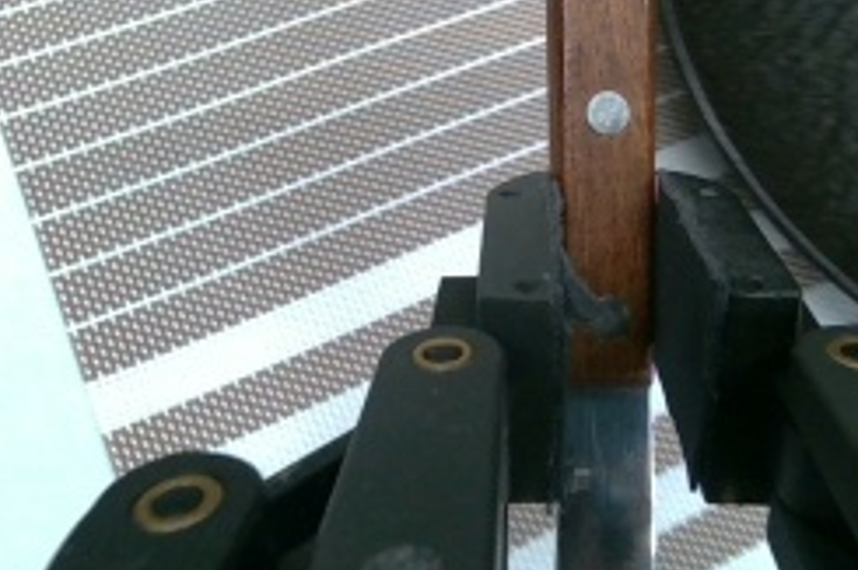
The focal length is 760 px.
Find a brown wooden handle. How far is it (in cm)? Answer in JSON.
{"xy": [586, 33], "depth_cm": 9.5}
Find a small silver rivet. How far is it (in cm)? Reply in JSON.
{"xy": [607, 113], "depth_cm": 9.6}
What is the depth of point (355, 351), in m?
0.166
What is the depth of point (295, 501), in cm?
6.7
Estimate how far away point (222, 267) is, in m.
0.168
